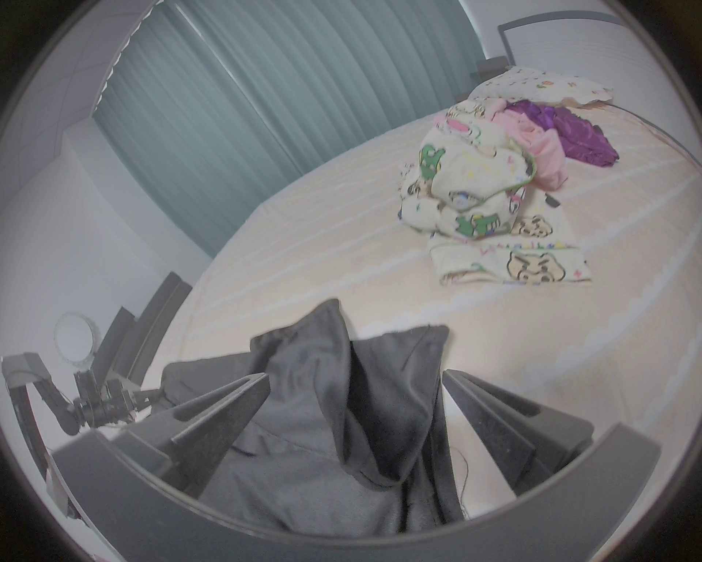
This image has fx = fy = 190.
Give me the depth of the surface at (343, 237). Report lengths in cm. 30.8 cm
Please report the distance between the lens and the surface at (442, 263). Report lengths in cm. 16.4 cm
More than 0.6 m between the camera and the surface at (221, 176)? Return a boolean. True
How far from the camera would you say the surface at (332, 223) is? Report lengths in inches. 14.4 in
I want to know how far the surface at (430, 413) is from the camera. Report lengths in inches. 3.8 in
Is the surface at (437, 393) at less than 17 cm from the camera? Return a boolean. True
